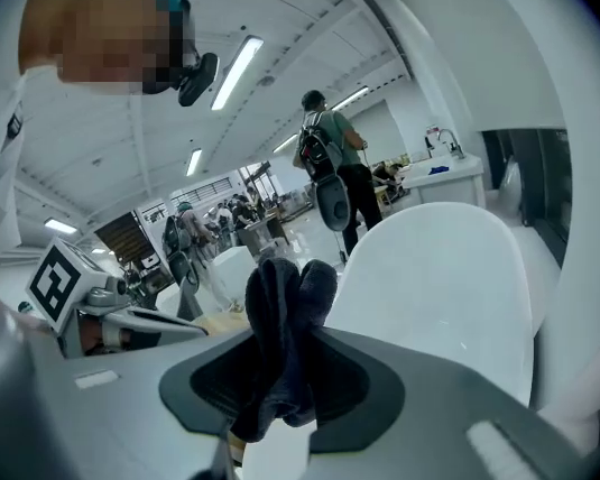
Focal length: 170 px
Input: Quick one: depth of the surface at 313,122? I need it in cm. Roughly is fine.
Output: 131cm
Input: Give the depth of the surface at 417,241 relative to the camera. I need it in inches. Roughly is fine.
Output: 32in
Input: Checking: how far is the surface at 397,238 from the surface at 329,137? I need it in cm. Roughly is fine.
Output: 102cm
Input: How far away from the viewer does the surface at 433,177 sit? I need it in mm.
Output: 869mm
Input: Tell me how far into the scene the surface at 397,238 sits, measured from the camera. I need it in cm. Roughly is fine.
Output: 86cm
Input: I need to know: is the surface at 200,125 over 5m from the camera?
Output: no
